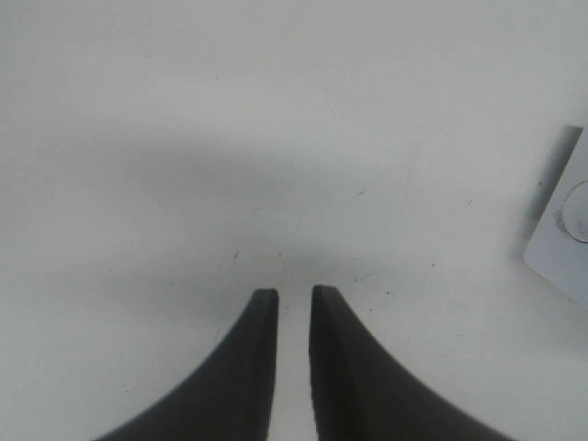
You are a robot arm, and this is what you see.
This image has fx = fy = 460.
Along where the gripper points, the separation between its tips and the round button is 13.9cm.
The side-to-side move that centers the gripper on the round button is 16.2cm right.
